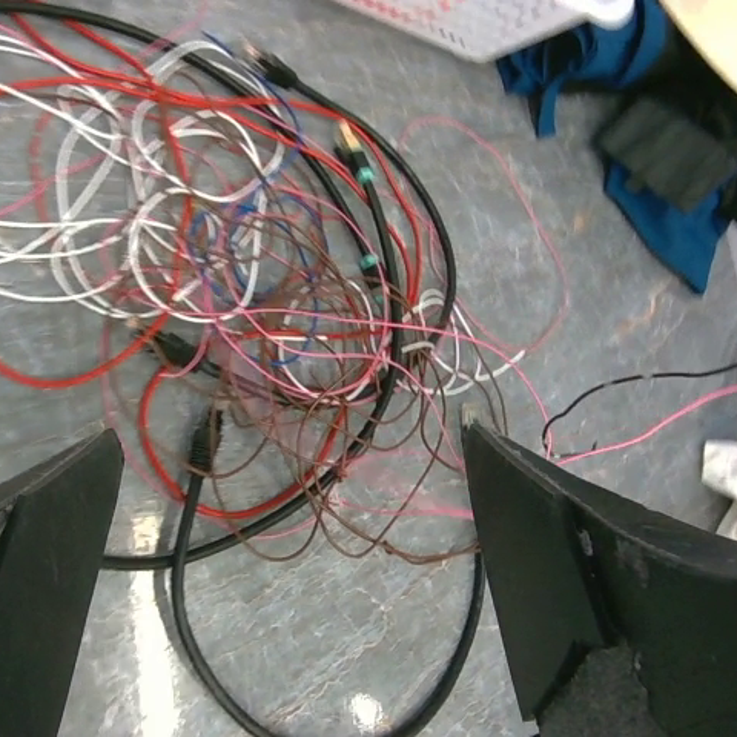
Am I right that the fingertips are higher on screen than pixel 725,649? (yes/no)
Yes
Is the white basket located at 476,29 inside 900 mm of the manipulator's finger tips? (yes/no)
Yes
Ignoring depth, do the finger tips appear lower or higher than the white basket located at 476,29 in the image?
Lower
